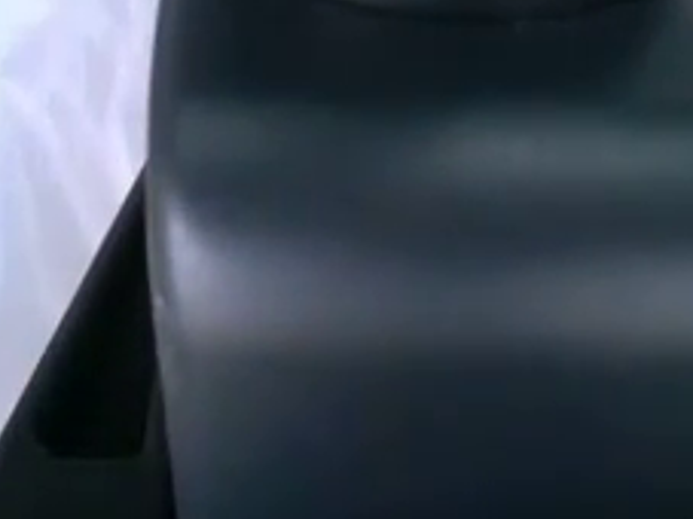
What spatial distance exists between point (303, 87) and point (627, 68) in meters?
0.019

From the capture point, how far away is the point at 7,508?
0.251 ft

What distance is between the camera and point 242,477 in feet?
0.203

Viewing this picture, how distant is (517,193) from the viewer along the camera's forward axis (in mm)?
54

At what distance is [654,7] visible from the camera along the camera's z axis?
0.062 m

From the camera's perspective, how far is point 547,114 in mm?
55

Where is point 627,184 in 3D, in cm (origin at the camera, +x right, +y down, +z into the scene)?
(1.5, -0.4, 5.4)

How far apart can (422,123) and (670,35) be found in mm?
17

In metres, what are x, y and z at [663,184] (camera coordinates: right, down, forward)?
(0.017, -0.004, 0.055)

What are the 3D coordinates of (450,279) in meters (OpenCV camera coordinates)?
(0.006, 0.001, 0.054)

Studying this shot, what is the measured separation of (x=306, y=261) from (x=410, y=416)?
1.2 cm

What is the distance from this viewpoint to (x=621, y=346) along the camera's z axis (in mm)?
57

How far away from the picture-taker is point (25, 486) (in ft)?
0.256

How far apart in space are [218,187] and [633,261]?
2.3 cm

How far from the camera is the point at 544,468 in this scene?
0.063 metres

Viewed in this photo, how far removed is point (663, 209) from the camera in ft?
0.179
